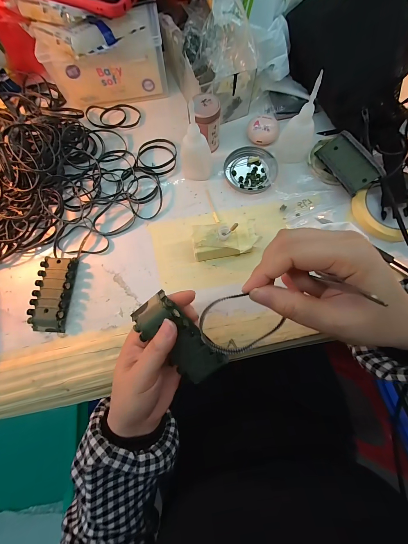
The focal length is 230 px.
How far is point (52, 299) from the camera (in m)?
0.292
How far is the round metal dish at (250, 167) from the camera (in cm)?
34.8
